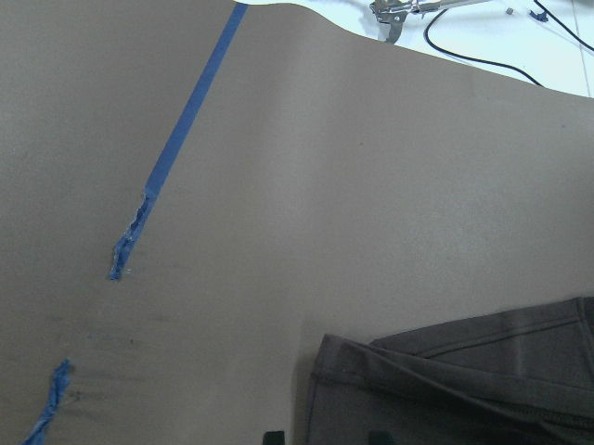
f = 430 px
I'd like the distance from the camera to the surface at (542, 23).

Roughly 59.7 centimeters from the viewpoint.

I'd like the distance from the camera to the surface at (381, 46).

Roughly 36.1 centimeters from the viewpoint.

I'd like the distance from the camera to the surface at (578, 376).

Roughly 24.6 centimeters from the viewpoint.

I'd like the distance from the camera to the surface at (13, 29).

Roughly 31.2 centimeters from the viewpoint.

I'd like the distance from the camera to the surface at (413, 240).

Roughly 27.4 centimeters from the viewpoint.

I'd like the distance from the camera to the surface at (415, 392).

Roughly 22.8 centimeters from the viewpoint.

